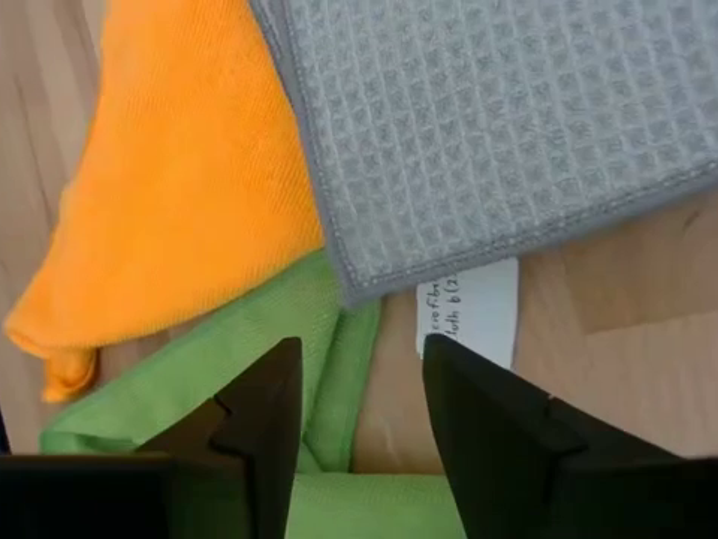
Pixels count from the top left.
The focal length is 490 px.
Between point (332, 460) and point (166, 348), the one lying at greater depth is point (166, 348).
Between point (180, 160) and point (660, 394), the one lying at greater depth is point (180, 160).
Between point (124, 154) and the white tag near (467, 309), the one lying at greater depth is point (124, 154).
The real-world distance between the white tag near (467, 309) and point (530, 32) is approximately nine centimetres.
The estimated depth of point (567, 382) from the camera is seventeen centimetres.
